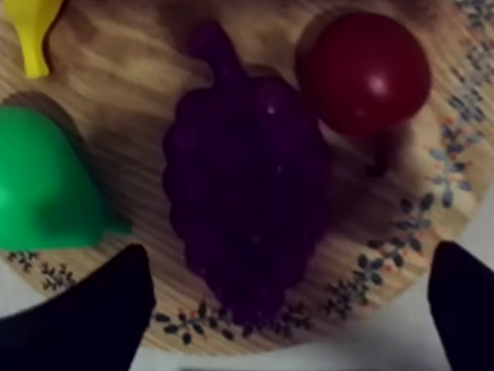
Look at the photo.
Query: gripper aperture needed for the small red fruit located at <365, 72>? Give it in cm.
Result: about 4.4 centimetres
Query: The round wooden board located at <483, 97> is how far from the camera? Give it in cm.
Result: about 18.1 centimetres
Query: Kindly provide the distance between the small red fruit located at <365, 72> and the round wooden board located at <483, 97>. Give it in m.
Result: about 0.069 metres
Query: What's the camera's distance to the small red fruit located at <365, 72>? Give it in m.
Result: about 0.144 metres
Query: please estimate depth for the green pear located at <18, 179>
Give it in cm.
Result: about 14.5 centimetres
